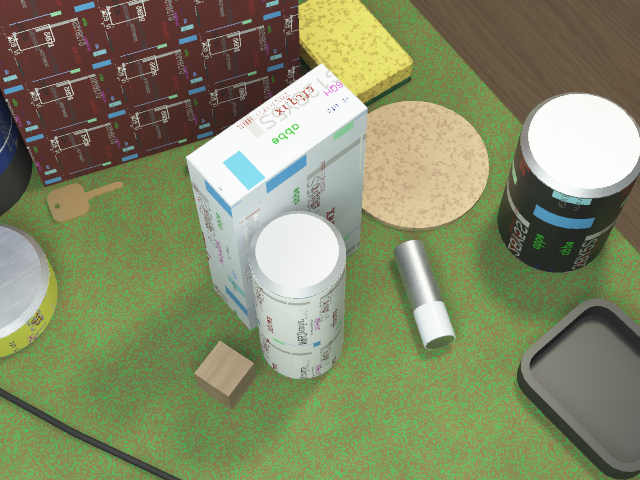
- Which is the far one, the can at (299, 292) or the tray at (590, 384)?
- The tray
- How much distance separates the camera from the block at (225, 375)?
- 27 in
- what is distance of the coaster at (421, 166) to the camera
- 31 in
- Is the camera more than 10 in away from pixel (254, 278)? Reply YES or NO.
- YES
